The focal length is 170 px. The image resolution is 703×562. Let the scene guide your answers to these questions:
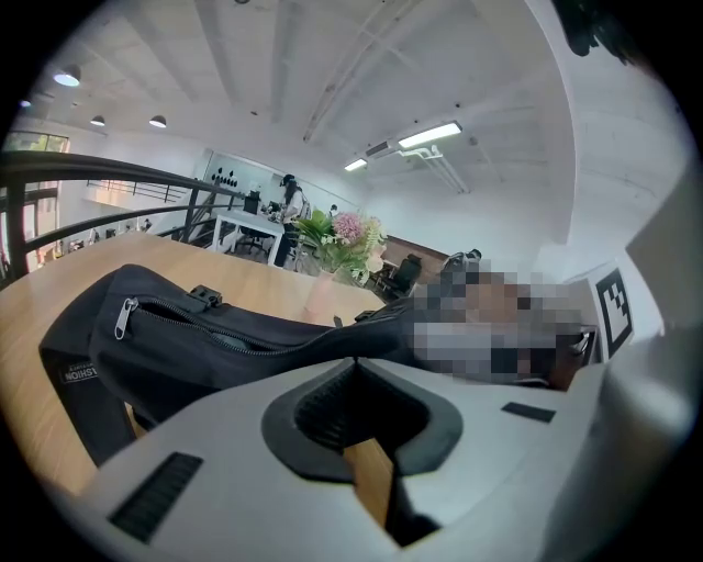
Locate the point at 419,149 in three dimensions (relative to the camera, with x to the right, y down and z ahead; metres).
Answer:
(1.101, -2.144, 2.229)

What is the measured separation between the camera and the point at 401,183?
433.2 cm

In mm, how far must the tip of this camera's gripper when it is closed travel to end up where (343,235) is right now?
267

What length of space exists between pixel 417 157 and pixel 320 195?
3.584 meters

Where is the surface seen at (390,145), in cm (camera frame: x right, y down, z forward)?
(68.0, -240.3, 246.7)

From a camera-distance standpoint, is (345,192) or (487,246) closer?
(487,246)

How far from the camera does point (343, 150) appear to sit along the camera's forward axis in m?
4.444

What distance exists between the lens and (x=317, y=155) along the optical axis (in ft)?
15.471

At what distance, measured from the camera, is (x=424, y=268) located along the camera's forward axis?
3.352 metres

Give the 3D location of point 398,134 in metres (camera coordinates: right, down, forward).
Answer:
(0.933, -2.966, 2.696)

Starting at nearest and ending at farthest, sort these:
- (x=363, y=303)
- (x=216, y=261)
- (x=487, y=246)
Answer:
(x=216, y=261) → (x=363, y=303) → (x=487, y=246)

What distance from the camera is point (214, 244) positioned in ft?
4.922

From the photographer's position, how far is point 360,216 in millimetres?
345

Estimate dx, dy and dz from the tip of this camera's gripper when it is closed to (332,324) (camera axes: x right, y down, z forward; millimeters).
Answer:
(-65, 75, 344)

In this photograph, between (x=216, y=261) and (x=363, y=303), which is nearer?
(x=216, y=261)

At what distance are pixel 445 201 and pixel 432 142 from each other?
1.289 metres

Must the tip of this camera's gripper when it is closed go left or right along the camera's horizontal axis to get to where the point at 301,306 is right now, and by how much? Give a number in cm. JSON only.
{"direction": "left", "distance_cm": 15.9}

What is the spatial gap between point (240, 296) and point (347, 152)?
18.604ft

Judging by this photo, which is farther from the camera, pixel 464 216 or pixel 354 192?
pixel 354 192

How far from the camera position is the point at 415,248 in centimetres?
363.2

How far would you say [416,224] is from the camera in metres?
3.676

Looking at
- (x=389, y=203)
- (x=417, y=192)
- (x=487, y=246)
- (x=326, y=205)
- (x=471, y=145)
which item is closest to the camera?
(x=471, y=145)

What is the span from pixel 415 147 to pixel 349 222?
3156mm

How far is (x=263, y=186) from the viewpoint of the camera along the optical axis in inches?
196.41

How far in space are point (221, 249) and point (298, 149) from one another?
4431 mm

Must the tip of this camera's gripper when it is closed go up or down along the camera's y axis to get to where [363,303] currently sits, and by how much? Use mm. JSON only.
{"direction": "down", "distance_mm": 53}

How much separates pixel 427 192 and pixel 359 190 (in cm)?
277.1
